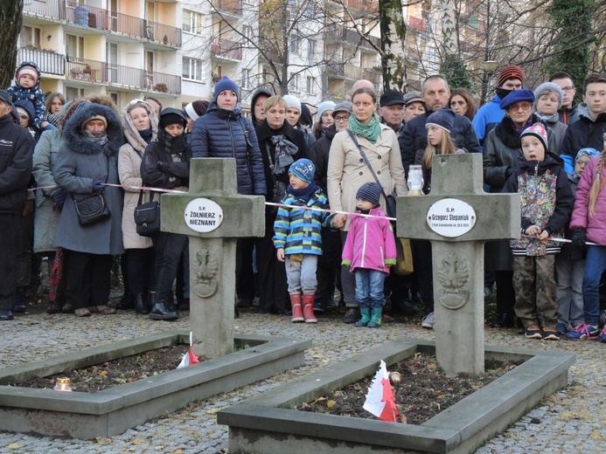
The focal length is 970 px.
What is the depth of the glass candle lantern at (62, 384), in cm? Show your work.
Opposite edges: (53, 388), (72, 388)
Actual span ≈ 12.8 cm
Apparent span = 72 − 53 = 19 px
Depth = focal length × actual span / apparent span = 970 × 12.8 / 19 = 653.5 cm
